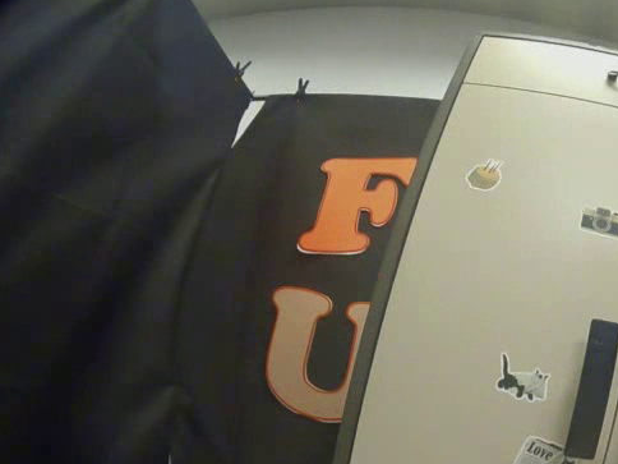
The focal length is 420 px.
Prompt: From this vantage point, how far off is the spot at pixel (253, 146)? Report lengths in m. A rough figure will do.
Response: 1.2 m

Prompt: Give the depth of the spot at pixel (614, 123) relative to the camera. Report lengths in m. A rough figure will do.
Response: 0.4 m

Prompt: What's the depth of the spot at pixel (414, 36) in this frame? Report lengths in m. A rough figure will do.
Response: 1.5 m

